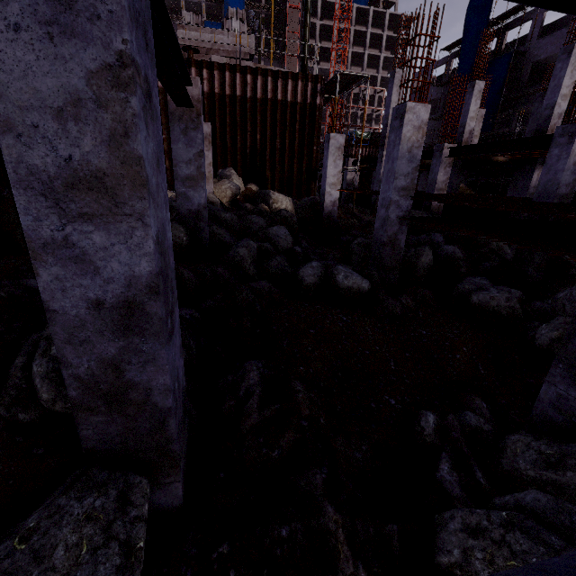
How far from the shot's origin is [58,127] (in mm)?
1345

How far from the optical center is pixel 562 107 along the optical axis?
12.5 metres

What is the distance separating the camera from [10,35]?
3.96ft

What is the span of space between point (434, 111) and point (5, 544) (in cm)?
6025

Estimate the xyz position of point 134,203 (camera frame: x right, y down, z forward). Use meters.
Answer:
(-0.81, -0.44, 1.52)

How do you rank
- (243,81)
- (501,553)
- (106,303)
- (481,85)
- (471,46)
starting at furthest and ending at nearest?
1. (471,46)
2. (481,85)
3. (243,81)
4. (501,553)
5. (106,303)

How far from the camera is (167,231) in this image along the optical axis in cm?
204

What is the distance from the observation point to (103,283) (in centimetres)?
163

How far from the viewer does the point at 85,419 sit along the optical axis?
191cm

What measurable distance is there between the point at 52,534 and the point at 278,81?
16.8m

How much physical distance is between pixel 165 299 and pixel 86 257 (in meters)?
0.49

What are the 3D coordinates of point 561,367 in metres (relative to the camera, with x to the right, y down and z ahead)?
(3.37, 0.98, 3.55)

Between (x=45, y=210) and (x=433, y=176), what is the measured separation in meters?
14.3

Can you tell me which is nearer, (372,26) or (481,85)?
(481,85)

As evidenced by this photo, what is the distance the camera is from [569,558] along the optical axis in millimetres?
725

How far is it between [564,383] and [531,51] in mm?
40378

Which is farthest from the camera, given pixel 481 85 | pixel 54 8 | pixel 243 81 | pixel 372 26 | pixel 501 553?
pixel 372 26

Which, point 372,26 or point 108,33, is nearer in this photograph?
point 108,33

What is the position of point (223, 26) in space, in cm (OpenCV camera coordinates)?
(-343, -1392, 1534)

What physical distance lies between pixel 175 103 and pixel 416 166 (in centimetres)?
542

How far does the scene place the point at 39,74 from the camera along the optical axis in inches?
49.9

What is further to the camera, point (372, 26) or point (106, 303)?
point (372, 26)

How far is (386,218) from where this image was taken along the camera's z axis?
7.29 m
